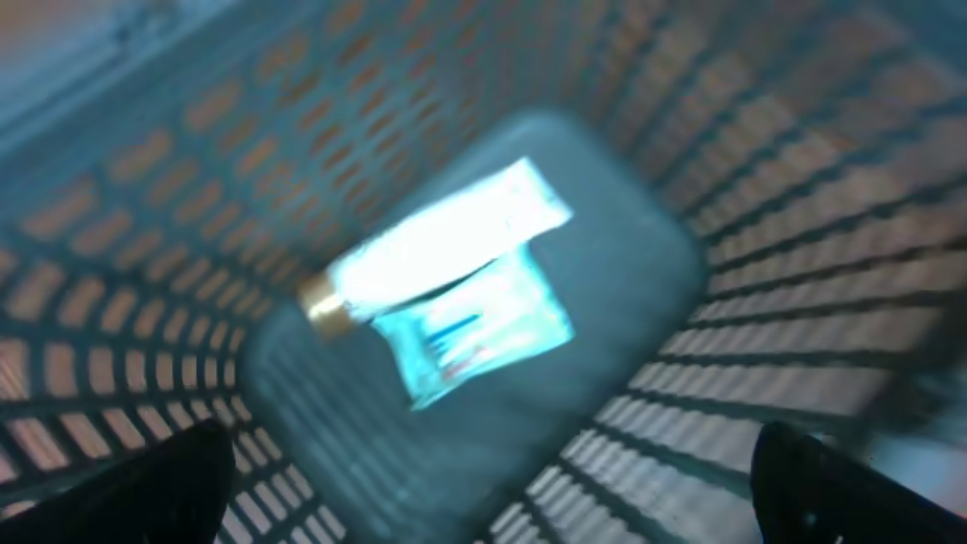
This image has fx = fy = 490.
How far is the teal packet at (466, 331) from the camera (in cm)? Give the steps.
True size ≈ 13.3 cm
Opposite edges: (398, 365), (550, 290)
Size in the image = √((550 - 398)² + (365 - 290)²) = 169 px
Depth = focal length × true size / size in the image = 490 × 13.3 / 169 = 38.6 cm
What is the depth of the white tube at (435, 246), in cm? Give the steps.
True size ≈ 19.7 cm
Opposite edges: (339, 294), (550, 189)
Size in the image = √((550 - 339)² + (294 - 189)²) = 236 px
Depth = focal length × true size / size in the image = 490 × 19.7 / 236 = 40.9 cm
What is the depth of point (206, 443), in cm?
8.6
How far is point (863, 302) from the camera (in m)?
0.232
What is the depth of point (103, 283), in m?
0.233
